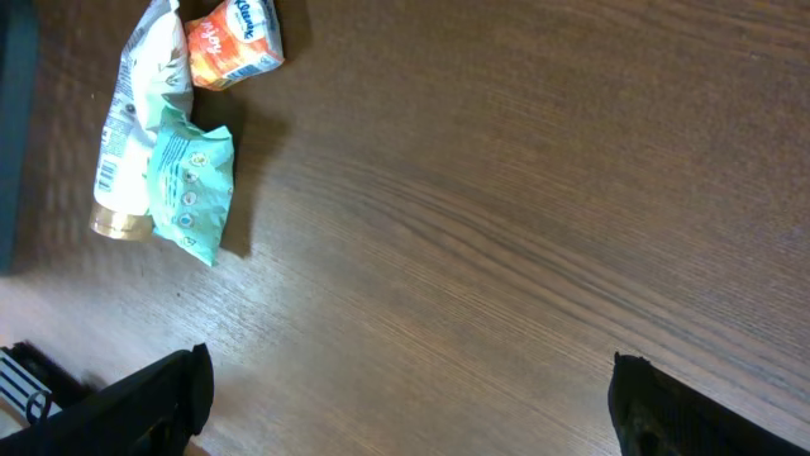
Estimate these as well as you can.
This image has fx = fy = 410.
Input: Is the orange packet @ [234, 37] within 630 mm of the gripper's fingertips, taking the shortest straight path? (Y/N)
Output: Y
Input: Gripper needs clearance from the teal packet @ [190, 171]. Right or left?
Output: right
Input: Moving 100 mm along the pointing direction, do the gripper's fingertips overshoot the teal packet @ [190, 171]? (Y/N)
Output: N
